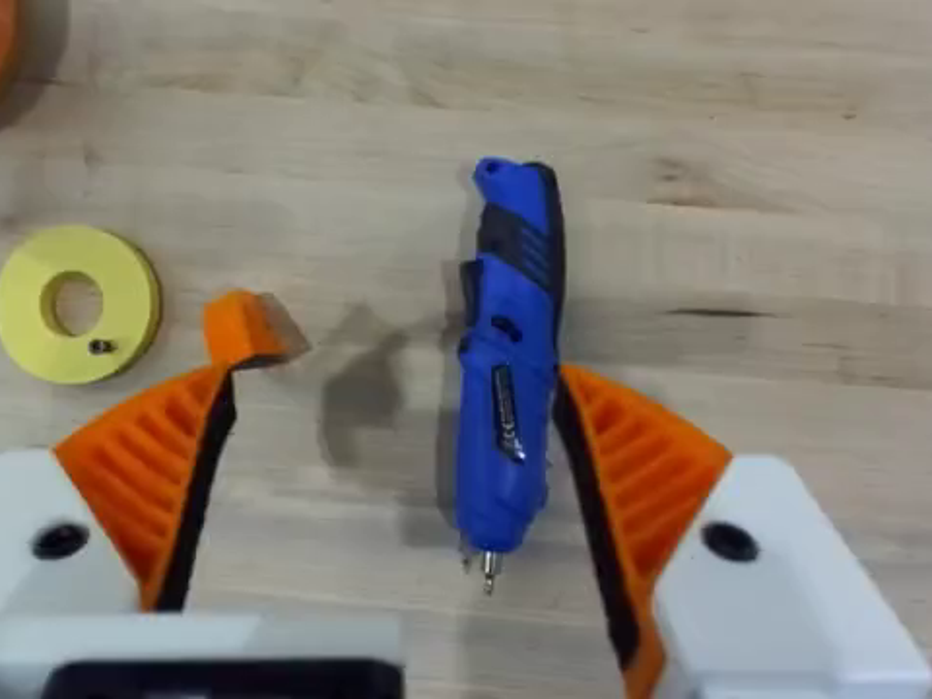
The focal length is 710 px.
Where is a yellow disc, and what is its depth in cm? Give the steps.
Position in the image: (66, 251)
Endpoints: (76, 226), (76, 383)
Apparent size = 383 - 226 = 157 px
Actual size ≈ 8.7 cm
Depth = focal length · actual size / apparent size = 710 · 8.7 / 157 = 39.3 cm
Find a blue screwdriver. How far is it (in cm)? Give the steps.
Position in the image: (515, 270)
Endpoints: (505, 552), (515, 164)
Apparent size = √((515 - 505)² + (552 - 164)²) = 388 px
Actual size ≈ 20.1 cm
Depth = focal length · actual size / apparent size = 710 · 20.1 / 388 = 36.8 cm
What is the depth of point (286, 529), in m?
0.405
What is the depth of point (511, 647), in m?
0.400
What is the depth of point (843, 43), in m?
0.396
